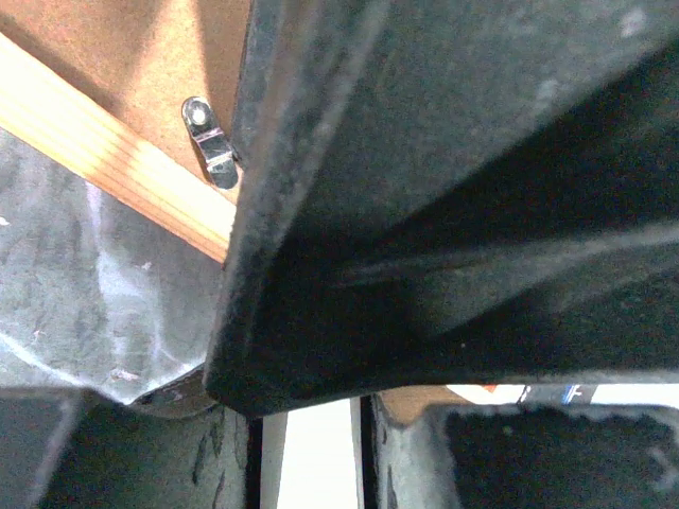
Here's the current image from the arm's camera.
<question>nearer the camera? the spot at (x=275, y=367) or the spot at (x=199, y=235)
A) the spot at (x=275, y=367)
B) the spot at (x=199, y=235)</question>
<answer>A</answer>
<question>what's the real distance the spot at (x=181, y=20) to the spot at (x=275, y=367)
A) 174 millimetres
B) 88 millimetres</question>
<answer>B</answer>
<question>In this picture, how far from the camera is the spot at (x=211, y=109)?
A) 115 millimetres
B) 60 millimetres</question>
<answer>A</answer>
